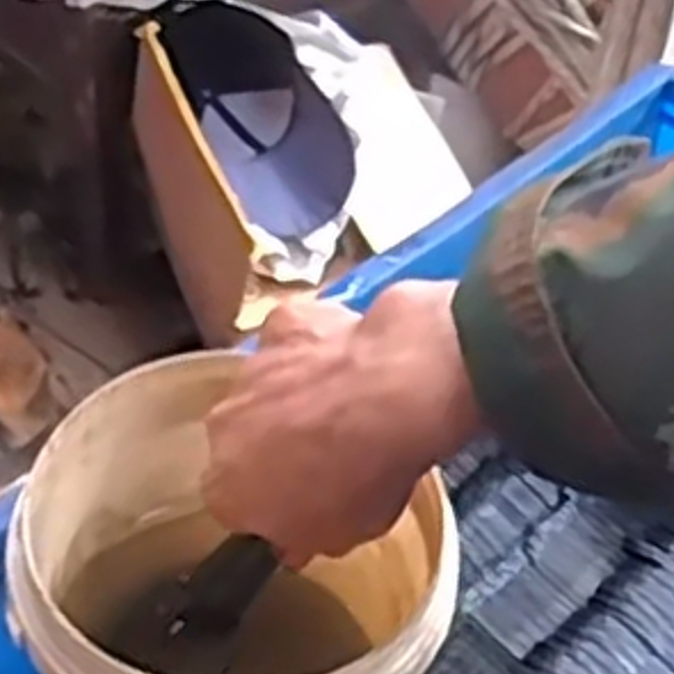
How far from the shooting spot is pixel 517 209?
1.359 ft

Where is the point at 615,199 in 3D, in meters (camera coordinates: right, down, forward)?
(0.080, -0.040, 0.395)

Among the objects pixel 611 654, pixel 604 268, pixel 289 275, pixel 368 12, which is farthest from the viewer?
pixel 368 12

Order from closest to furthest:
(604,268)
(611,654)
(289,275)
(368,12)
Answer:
(604,268) < (611,654) < (289,275) < (368,12)

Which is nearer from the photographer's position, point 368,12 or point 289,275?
point 289,275

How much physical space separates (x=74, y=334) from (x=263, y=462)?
4.559 ft

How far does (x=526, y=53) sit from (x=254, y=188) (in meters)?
0.44

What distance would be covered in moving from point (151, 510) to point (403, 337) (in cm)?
20.6

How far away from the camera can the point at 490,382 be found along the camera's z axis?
40.6 centimetres

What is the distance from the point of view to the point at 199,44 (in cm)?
160.4

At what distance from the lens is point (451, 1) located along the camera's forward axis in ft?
6.04

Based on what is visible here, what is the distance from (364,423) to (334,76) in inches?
47.46

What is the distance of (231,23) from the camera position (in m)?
1.56

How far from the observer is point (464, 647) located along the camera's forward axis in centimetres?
64.3

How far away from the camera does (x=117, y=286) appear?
186.7 centimetres

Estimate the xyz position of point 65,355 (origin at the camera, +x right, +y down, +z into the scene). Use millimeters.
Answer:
(-349, 22, 1778)

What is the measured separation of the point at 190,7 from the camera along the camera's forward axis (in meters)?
1.56

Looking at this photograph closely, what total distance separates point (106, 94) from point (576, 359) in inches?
51.11

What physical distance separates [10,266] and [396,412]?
158.9 cm

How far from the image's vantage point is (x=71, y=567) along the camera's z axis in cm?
58.1

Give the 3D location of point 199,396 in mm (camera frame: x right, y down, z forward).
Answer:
(-55, 23, 559)

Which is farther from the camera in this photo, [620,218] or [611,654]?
[611,654]

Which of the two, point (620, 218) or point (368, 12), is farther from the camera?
point (368, 12)
